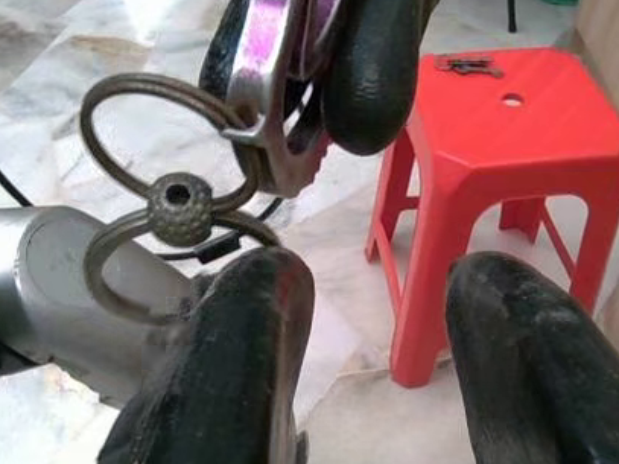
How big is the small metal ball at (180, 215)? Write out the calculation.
Physical span ≈ 1.1 cm
Edges: (180, 174), (180, 247)
Span in the image = 247 − 174 = 73 px
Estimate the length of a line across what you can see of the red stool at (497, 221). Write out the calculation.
Physical span ≈ 36.5 cm
Edges: (377, 191), (610, 250)
Span in the image = √((610 − 377)² + (250 − 191)²) = 240 px
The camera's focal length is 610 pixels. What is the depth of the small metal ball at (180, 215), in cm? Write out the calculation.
Depth = focal length × physical span ÷ span in the image = 610 × 1.1 ÷ 73 = 9.2 cm
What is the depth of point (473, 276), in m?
0.09
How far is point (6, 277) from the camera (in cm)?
28.3
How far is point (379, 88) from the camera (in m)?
0.10
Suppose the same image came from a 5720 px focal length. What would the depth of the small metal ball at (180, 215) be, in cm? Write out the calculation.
Depth = focal length × physical span ÷ span in the image = 5720 × 1.1 ÷ 73 = 86.2 cm
